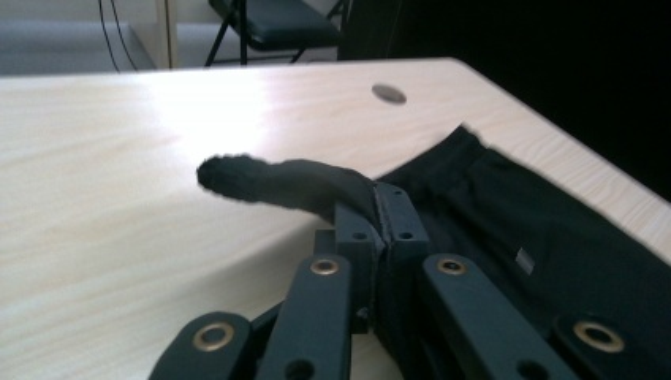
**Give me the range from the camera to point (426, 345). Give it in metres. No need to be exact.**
0.07 m.

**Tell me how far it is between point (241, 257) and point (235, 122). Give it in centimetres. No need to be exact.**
Roughly 15 cm.

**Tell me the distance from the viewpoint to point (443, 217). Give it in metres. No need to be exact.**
I'd say 0.30 m.

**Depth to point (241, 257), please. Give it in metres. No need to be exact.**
It's roughly 0.23 m from the lens.

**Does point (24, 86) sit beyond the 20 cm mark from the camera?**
yes

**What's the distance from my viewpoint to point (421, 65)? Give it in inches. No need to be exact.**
About 23 in from the camera.

